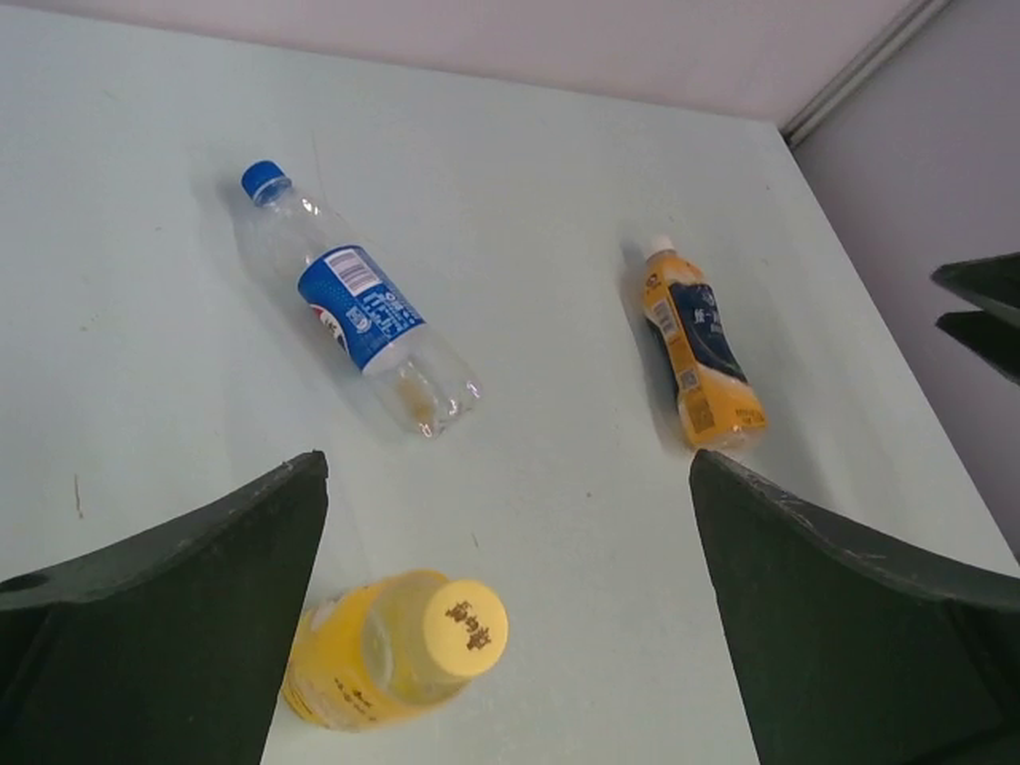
**Question:** Which side of the blue cap located at (x=263, y=171), right or left, should a spoon go if it must sit between the blue cap located at (x=263, y=171) and the pale whitish cap located at (x=660, y=243) in the picture?
a. right
b. left
**Answer:** a.

**Question:** Which way, right or left, should the view swing so the shot moves off the pale whitish cap located at (x=660, y=243) and onto the yellow cap located at (x=466, y=625)?
a. right
b. left
**Answer:** b.

**Question:** If a portrait-mode effect kept the foreground crisp and blurred the background, which of the yellow cap located at (x=466, y=625) or the blue cap located at (x=263, y=171) would end up blurrier?
a. the yellow cap
b. the blue cap
**Answer:** b.

